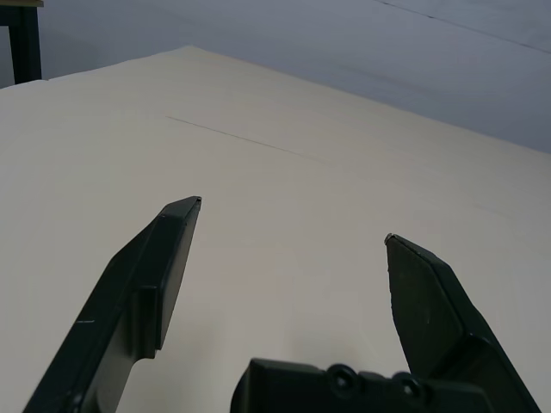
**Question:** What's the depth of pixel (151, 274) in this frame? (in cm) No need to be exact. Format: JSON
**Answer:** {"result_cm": 8}

